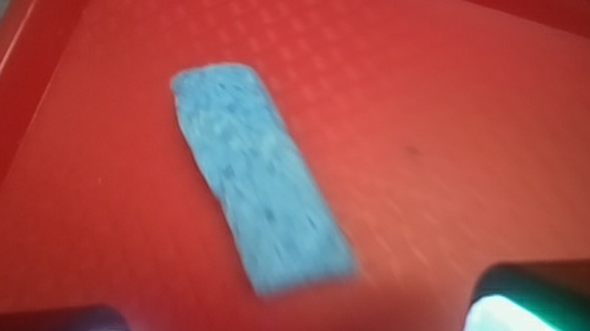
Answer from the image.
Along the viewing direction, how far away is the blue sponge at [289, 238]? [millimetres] The depth is 112 millimetres.
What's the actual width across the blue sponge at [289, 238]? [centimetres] The blue sponge at [289, 238]: about 2.5 centimetres.
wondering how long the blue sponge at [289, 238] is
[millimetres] 65 millimetres.
